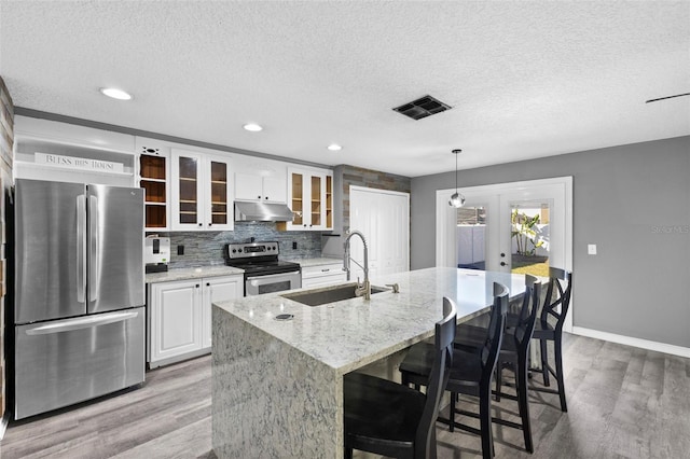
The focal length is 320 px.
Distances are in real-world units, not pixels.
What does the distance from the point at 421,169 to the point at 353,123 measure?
2587mm

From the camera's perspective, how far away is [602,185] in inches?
157

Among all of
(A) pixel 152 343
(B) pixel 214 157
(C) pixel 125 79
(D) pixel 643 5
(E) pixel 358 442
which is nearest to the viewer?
(E) pixel 358 442

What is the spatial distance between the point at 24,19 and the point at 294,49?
1.31 m

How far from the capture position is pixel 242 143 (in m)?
3.84

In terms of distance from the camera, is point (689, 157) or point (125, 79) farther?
point (689, 157)

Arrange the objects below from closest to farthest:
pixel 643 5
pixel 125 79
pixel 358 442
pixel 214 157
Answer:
pixel 358 442
pixel 643 5
pixel 125 79
pixel 214 157

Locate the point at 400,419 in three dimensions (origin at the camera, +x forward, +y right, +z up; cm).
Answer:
(123, 21, -74)

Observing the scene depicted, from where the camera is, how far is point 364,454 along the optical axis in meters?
1.60

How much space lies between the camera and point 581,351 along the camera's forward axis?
3549 mm

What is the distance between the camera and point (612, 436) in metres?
2.09

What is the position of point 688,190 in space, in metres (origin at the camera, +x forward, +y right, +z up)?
(3.44, 3.70, 0.42)

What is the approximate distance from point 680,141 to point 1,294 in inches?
246

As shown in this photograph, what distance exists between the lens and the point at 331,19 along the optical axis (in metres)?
1.56

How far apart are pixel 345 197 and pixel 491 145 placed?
2169mm

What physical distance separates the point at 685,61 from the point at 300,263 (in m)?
3.92

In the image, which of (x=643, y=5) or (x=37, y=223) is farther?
(x=37, y=223)

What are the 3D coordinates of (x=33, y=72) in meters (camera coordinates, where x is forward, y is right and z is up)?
(2.08, -2.03, 1.02)

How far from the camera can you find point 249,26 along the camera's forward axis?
1619mm

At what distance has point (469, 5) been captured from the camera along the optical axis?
4.79 ft

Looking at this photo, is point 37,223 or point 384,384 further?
point 37,223

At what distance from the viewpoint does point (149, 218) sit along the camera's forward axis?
341 centimetres

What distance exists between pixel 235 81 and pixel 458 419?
2.88 metres
